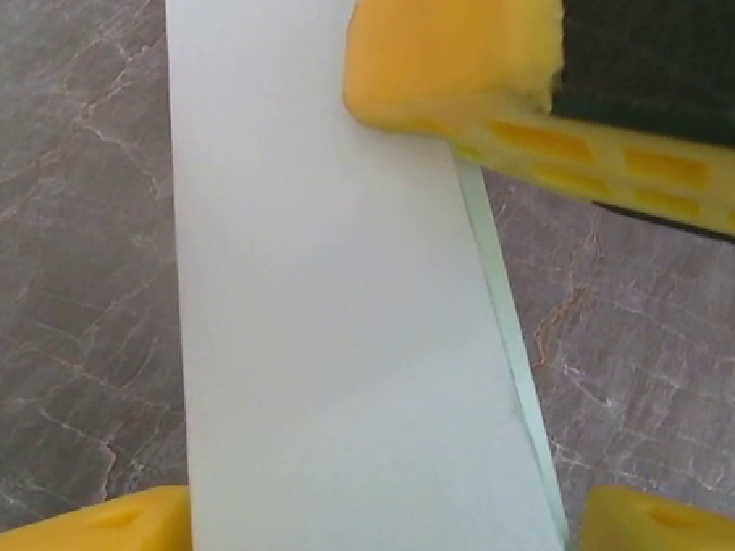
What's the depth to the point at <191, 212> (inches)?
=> 3.2 inches.
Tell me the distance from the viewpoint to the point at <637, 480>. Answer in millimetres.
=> 181 millimetres.
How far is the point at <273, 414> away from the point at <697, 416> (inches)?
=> 6.6 inches.
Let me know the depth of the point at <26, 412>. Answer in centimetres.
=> 17.5 centimetres.
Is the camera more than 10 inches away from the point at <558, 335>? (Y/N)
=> N.
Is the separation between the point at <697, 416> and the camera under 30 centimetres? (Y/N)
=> Y.
